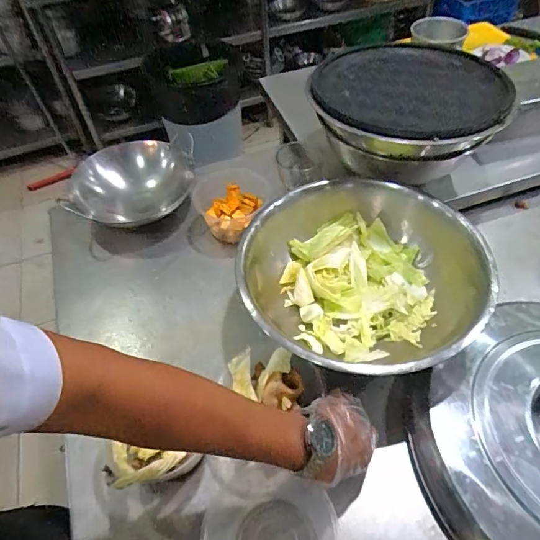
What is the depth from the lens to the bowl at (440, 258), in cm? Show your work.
Edge pixels: (235, 276), (498, 277)
Physical size across the view ~ 42.8 cm
Size in pixels = sqrt((498 - 235)**2 + (277 - 276)**2) = 263 px
Focal length ~ 420 px
Distance from the camera = focal length * physical size / size in pixels = 420 * 42.8 / 263 = 68.3 cm
